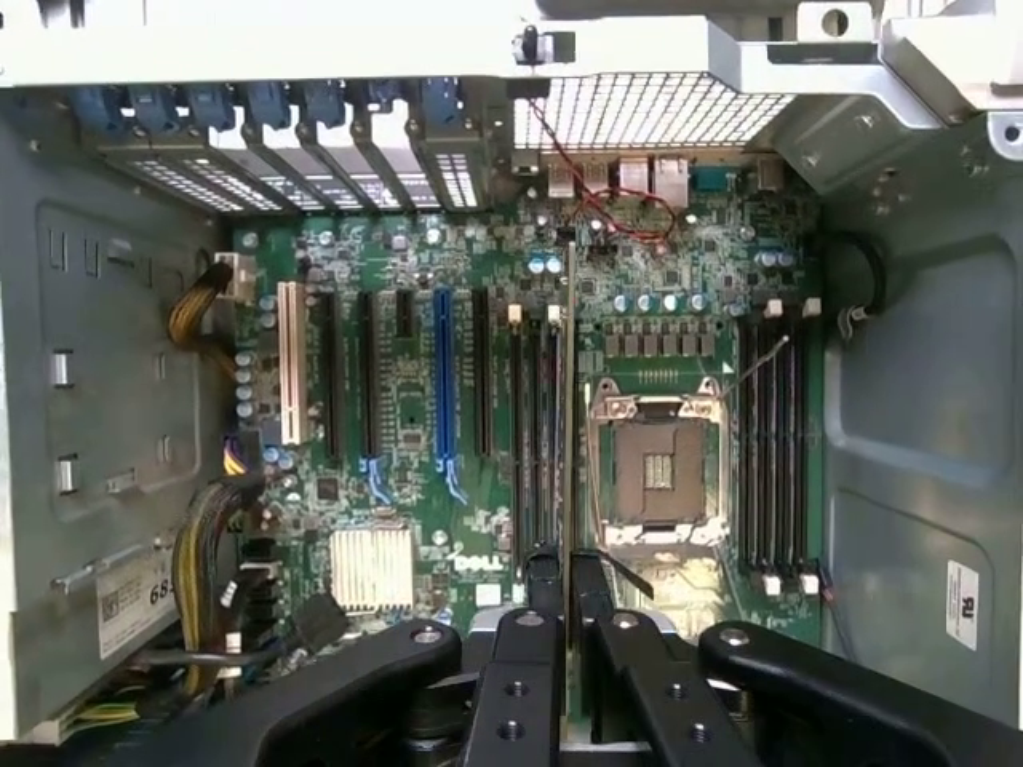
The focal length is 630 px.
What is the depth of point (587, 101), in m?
0.244
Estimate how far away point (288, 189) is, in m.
0.294
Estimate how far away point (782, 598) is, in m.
0.346
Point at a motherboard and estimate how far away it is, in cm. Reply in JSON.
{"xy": [467, 390], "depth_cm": 34.4}
